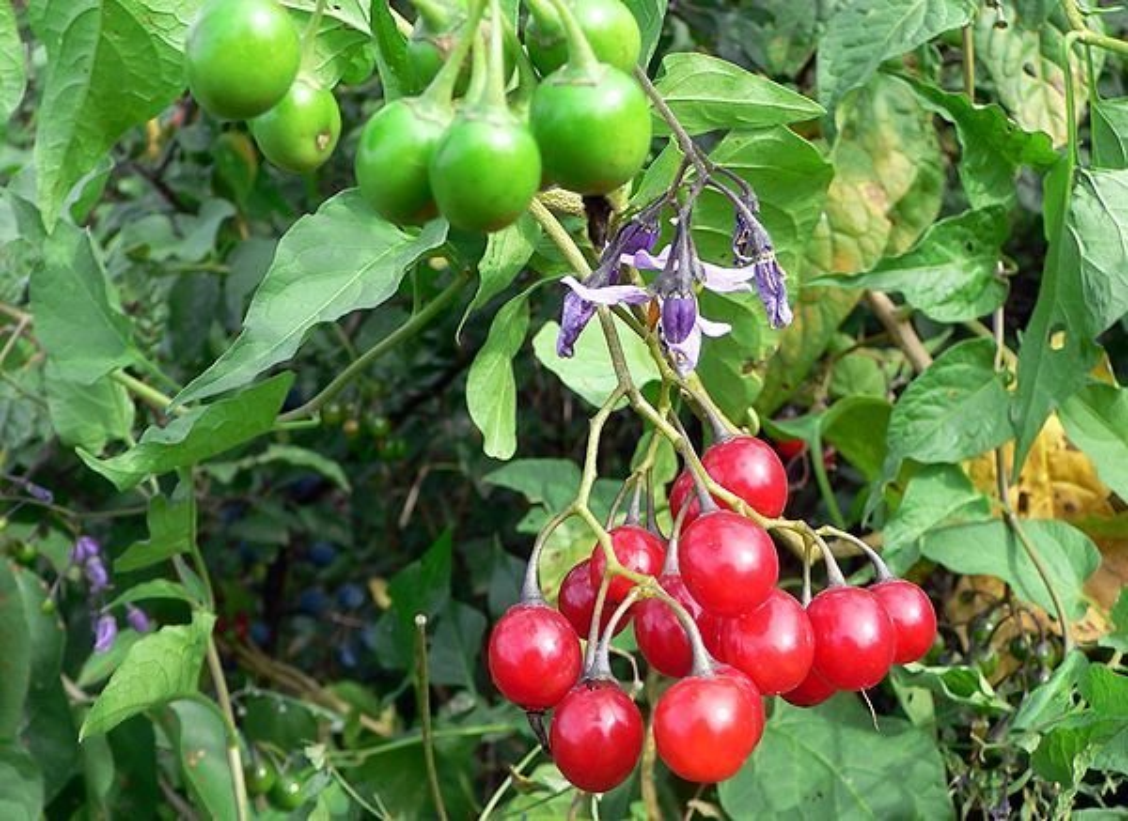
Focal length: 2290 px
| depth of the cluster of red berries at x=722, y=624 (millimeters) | 210 |
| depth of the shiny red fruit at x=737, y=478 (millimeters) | 215 |
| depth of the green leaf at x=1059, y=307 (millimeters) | 258 |
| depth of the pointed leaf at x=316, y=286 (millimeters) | 234 |
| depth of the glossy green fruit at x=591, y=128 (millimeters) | 181 |
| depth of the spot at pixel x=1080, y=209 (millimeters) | 258 |
